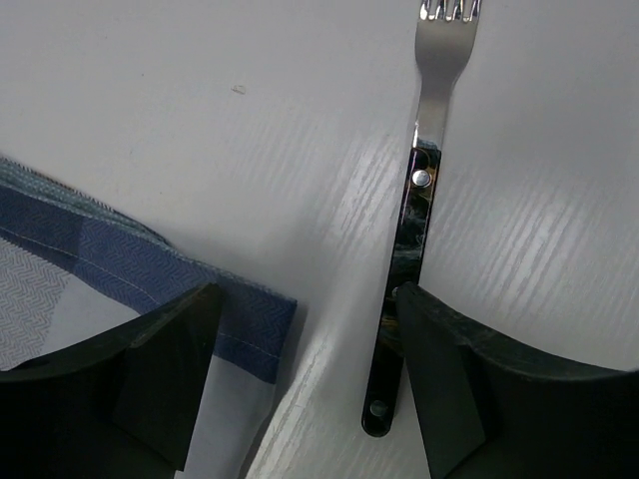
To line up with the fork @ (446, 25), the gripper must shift right.
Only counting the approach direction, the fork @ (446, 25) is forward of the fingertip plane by 9 cm.
